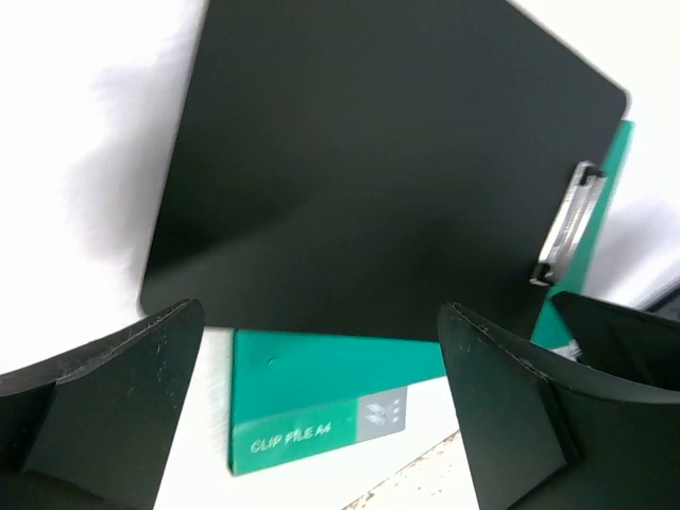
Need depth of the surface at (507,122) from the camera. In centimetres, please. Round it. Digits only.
27
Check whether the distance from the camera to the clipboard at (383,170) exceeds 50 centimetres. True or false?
False.
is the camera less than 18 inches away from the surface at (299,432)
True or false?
True.
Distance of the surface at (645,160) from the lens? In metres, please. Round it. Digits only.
0.35
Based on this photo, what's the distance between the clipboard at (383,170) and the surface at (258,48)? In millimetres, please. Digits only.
92
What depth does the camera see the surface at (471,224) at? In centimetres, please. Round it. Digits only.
28
